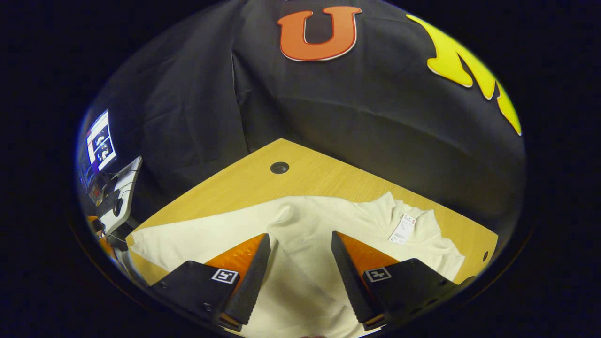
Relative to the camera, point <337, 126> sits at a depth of 409mm.
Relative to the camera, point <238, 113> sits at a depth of 634mm.
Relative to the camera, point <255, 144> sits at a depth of 774mm.
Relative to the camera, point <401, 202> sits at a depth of 299mm.
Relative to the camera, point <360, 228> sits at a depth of 257mm.
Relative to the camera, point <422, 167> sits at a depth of 300mm.
